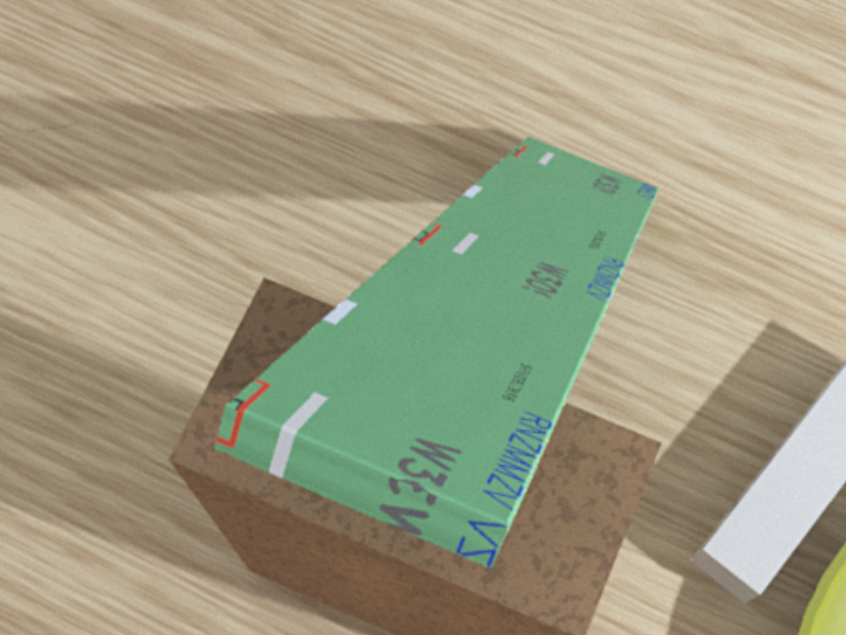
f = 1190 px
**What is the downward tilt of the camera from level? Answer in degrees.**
68

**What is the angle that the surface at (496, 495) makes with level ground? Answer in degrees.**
47

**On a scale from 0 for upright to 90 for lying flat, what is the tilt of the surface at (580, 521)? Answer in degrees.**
90

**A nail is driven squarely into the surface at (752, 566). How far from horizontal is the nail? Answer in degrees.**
90

